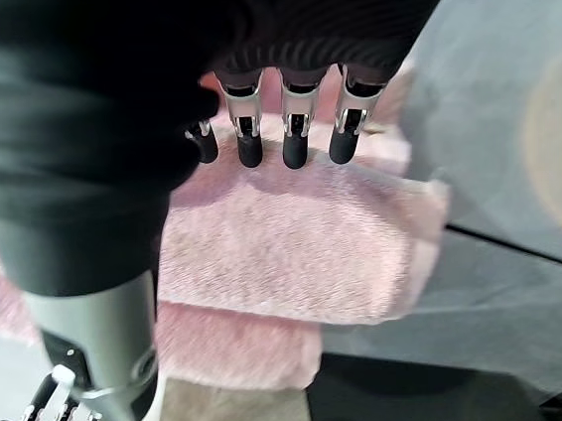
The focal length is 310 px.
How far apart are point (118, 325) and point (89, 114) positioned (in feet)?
0.162

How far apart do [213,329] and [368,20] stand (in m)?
0.192

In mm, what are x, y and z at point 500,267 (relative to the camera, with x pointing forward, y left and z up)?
(331, -228, -60)

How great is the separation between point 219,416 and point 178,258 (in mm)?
167

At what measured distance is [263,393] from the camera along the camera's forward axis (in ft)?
0.949

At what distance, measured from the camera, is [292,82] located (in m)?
0.121

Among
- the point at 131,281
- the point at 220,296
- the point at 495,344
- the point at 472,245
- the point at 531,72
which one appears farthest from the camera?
the point at 495,344

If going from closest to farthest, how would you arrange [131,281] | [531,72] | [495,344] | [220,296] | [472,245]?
[131,281]
[220,296]
[531,72]
[472,245]
[495,344]

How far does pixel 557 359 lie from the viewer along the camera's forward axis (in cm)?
46.4

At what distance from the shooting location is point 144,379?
0.085 m

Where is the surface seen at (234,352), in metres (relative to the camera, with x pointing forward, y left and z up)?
(0.210, 0.032, -0.099)

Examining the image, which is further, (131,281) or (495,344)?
(495,344)

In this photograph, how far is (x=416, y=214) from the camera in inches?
7.25

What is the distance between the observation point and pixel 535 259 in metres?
0.330

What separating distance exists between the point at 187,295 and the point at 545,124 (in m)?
0.283

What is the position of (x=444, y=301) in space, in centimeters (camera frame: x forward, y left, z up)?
(35.3, -18.2, -10.2)

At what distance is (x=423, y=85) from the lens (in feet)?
0.701

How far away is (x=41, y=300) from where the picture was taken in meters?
0.061

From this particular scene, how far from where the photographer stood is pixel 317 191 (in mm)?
181

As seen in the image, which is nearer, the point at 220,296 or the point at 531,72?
the point at 220,296

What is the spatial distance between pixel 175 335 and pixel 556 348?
1.743 ft

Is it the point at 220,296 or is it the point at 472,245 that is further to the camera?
the point at 472,245

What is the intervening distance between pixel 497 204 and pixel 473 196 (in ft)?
0.094
